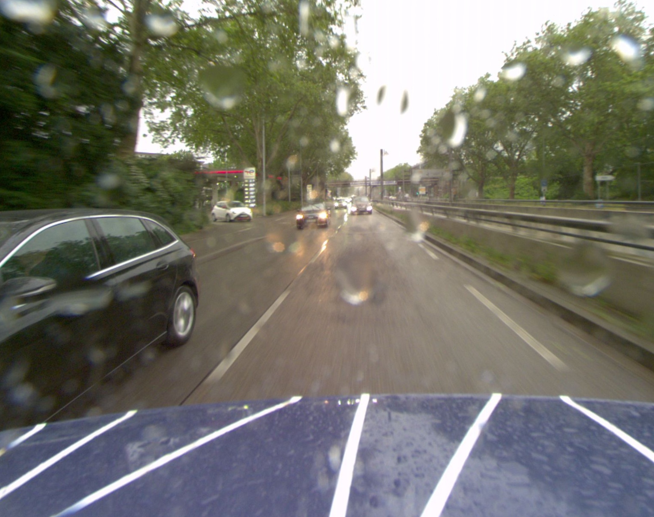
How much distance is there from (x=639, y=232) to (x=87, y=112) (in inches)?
748

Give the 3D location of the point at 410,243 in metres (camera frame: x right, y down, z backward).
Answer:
(3.02, -0.54, -13.59)

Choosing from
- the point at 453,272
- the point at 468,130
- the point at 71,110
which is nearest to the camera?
the point at 453,272

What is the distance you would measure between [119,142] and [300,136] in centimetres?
5010

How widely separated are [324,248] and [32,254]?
1023 centimetres

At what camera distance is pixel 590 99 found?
29063mm

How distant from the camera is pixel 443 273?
833 cm

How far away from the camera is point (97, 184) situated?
13.3m

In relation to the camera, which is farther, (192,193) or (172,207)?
(192,193)

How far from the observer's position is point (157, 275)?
13.7 ft

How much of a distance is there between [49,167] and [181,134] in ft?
81.9

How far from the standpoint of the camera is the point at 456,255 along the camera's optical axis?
9.67 meters

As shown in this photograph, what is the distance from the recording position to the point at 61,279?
3156 millimetres

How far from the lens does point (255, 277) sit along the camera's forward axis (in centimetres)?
899

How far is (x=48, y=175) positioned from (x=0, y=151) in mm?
1150

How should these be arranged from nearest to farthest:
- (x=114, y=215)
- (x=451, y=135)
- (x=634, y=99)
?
(x=114, y=215) < (x=634, y=99) < (x=451, y=135)

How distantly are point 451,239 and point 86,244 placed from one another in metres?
9.98

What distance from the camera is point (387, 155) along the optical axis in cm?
4205

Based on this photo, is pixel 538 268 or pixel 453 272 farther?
pixel 453 272

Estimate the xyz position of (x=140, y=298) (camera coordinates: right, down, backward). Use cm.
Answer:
(-166, 34, -383)

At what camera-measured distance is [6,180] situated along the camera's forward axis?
1022cm

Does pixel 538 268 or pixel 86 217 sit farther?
pixel 86 217

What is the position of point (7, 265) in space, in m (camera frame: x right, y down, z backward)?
(-2.29, 0.03, -3.13)
